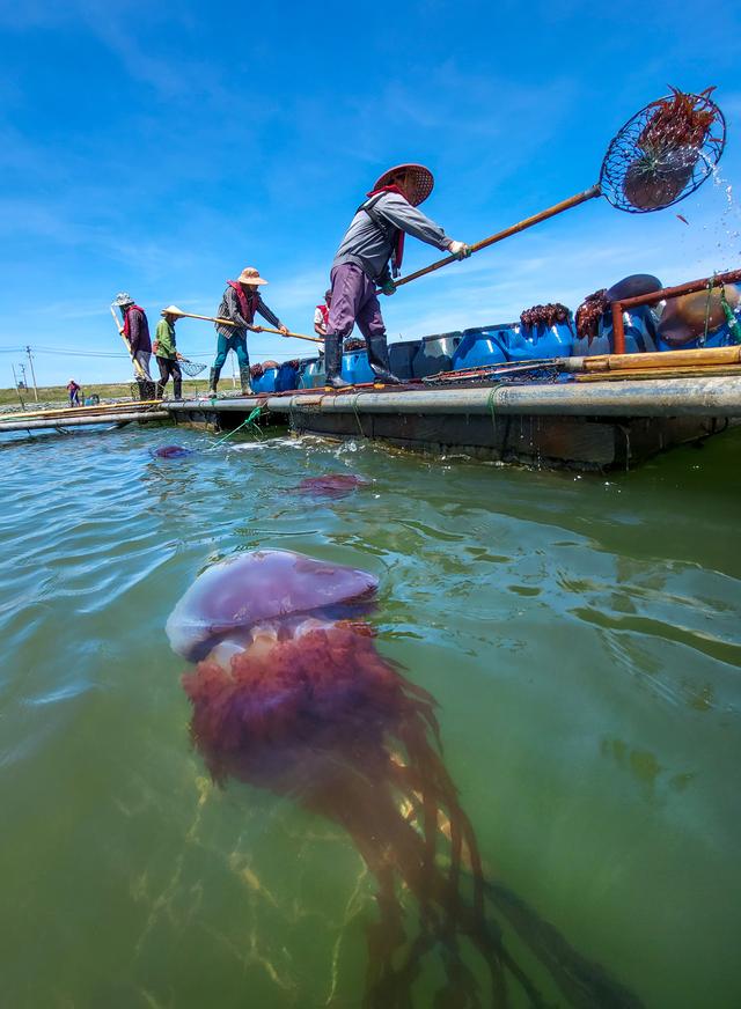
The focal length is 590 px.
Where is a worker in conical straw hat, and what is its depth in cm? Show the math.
Pixel: (378, 265)
Endpoints: (334, 388), (415, 166)
Size in pixels = sqrt((415 - 334)**2 + (388 - 166)**2) = 236 px
True size ~ 172.3 cm
Distance = focal length * true size / size in pixels = 590 * 172.3 / 236 = 430.8 cm
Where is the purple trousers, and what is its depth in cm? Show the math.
Pixel: (353, 303)
Endpoints: (343, 263), (366, 339)
Size in pixels = sqrt((366 - 343)**2 + (339 - 263)**2) = 79 px
True size ~ 58.7 cm
Distance = focal length * true size / size in pixels = 590 * 58.7 / 79 = 438.4 cm
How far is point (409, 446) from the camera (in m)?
4.038
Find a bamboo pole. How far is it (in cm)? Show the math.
Pixel: (510, 232)
Endpoints: (396, 285), (600, 188)
Size in pixels = sqrt((600 - 396)**2 + (285 - 188)**2) = 226 px
True size ~ 139.8 cm
Distance = focal length * true size / size in pixels = 590 * 139.8 / 226 = 365.0 cm
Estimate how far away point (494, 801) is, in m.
1.439
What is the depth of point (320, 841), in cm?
139.5
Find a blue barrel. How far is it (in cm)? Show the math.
Pixel: (536, 341)
Endpoints: (501, 343), (573, 340)
Size in pixels = sqrt((573 - 501)**2 + (343 - 340)**2) = 72 px
True size ~ 58.4 cm
Distance = focal length * true size / size in pixels = 590 * 58.4 / 72 = 478.6 cm
